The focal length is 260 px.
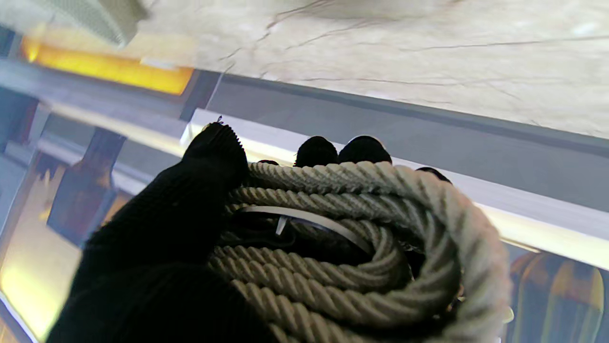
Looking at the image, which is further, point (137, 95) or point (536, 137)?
point (137, 95)

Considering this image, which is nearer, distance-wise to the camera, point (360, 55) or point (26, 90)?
point (360, 55)

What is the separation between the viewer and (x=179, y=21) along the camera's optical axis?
13.93 inches

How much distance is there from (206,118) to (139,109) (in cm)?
18.2

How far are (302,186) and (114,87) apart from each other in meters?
0.702

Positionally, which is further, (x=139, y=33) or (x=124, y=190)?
(x=124, y=190)

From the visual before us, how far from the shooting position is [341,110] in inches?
16.31

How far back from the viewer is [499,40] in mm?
209

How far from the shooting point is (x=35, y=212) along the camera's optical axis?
605mm

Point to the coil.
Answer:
(361, 247)

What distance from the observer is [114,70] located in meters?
0.613

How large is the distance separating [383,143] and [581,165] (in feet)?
0.741

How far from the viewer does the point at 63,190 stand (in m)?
0.585

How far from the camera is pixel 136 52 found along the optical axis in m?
0.549

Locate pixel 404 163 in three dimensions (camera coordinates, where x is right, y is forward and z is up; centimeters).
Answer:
(14.9, 36.1, 2.3)

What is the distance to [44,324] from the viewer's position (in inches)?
20.41

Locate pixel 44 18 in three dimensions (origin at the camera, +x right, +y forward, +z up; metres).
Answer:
(-0.505, 0.506, 0.322)

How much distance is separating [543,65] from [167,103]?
22.88 inches
